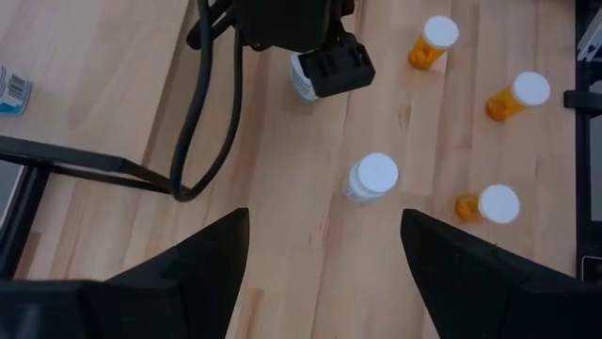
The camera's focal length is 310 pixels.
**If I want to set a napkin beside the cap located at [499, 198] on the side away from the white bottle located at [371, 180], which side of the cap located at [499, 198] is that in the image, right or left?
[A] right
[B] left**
[A]

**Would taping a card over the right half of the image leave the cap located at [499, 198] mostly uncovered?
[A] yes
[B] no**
[B]

